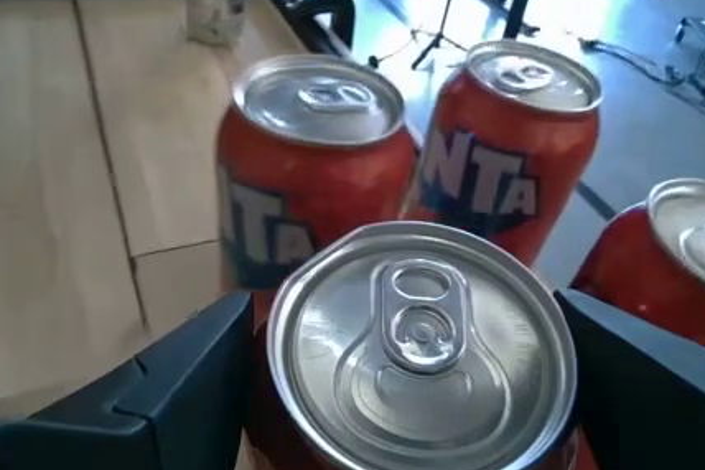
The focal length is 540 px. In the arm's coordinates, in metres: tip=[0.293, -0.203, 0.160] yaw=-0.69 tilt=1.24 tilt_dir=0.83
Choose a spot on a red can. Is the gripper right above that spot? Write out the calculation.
Red can: at (415, 342)
Where the gripper would land: (417, 311)
Gap right in the image ≈ -0.004 m
Gap up in the image ≈ -0.015 m
Image right, in the arm's axes = (cos(yaw), sin(yaw)) = (cos(-0.69), sin(-0.69)) = (0.771, -0.637)
Image up, in the arm's axes = (-sin(yaw), cos(yaw)) = (0.637, 0.771)
Move = gap right · image right + gap up · image up = -0.004 · (0.771, -0.637) + (-0.015) · (0.637, 0.771) = (-0.013, -0.009) m
Goal = tip + move = (0.293, -0.203) + (-0.013, -0.009) = (0.280, -0.212) m
Distance to move = √((-0.013)² + (-0.009)²) = 0.016 m
Lined up (within 0.02 m)? 0.016 < 0.02, so yes
